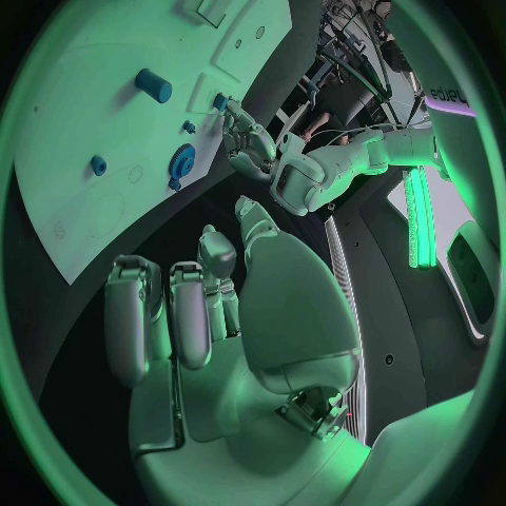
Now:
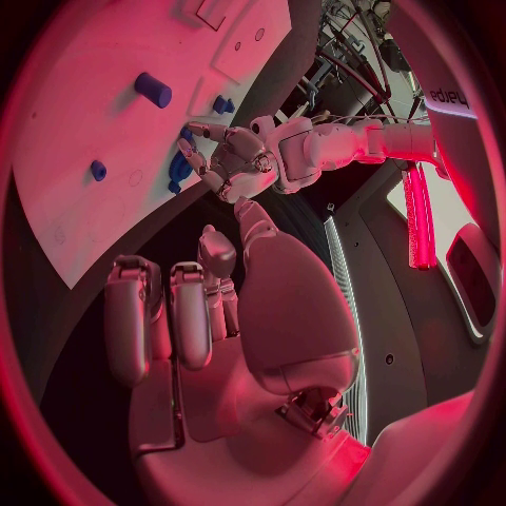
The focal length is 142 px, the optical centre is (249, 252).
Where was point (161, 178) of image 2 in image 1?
[162, 175]
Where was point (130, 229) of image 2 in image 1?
[130, 225]
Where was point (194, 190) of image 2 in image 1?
[195, 187]
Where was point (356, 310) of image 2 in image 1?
[356, 311]
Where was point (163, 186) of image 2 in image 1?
[164, 182]
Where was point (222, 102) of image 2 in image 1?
[223, 100]
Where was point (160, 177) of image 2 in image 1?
[160, 174]
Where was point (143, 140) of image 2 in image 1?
[144, 136]
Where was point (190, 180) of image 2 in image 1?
[190, 177]
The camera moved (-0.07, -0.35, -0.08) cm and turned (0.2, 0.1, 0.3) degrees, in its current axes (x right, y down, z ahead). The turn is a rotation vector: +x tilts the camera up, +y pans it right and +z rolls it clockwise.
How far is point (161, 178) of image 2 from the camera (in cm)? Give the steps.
Match in image 1: (162, 175)
Lens distortion: too large to triangulate
Depth ≈ 21.5 cm
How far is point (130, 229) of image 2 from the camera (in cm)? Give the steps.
Match in image 1: (130, 225)
Lens distortion: too large to triangulate
Depth ≈ 20.7 cm
